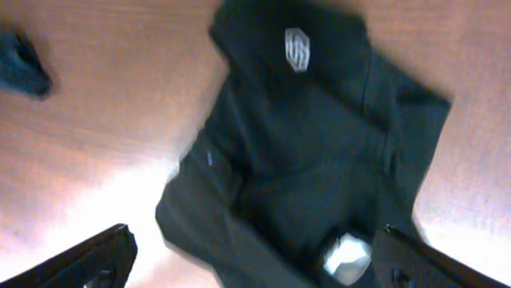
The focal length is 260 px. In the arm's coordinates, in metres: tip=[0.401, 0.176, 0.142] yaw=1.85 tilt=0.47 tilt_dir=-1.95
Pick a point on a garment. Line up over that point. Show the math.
Garment: at (304, 165)
Where the gripper would land: (310, 168)
Offset right in the image ≈ -0.004 m
Offset up in the image ≈ 0.002 m
Image right, in the arm's axes = (cos(yaw), sin(yaw)) = (cos(1.85), sin(1.85)) = (-0.276, 0.961)
Image up, in the arm's axes = (-sin(yaw), cos(yaw)) = (-0.961, -0.276)
Move = offset right × image right + offset up × image up = -0.004 × (-0.276, 0.961) + 0.002 × (-0.961, -0.276) = (-0.001, -0.004) m
New position = tip + move = (0.401, 0.176) + (-0.001, -0.004) = (0.400, 0.172) m
Distance to move = √((-0.001)² + (-0.004)²) = 0.004 m
Lined up to begin with (within 0.02 m)? 0.004 < 0.02, so yes
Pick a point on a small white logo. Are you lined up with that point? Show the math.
Small white logo: at (297, 39)
Where the gripper would land: (310, 168)
Offset right in the image ≈ -0.015 m
Offset up in the image ≈ 0.099 m
Image right, in the arm's axes = (cos(yaw), sin(yaw)) = (cos(1.85), sin(1.85)) = (-0.276, 0.961)
Image up, in the arm's axes = (-sin(yaw), cos(yaw)) = (-0.961, -0.276)
Move = offset right × image right + offset up × image up = -0.015 × (-0.276, 0.961) + 0.099 × (-0.961, -0.276) = (-0.091, -0.042) m
New position = tip + move = (0.401, 0.176) + (-0.091, -0.042) = (0.310, 0.134) m
Distance to move = √((-0.091)² + (-0.042)²) = 0.100 m
Lined up (within 0.02 m)? 0.100 ≥ 0.02, so no
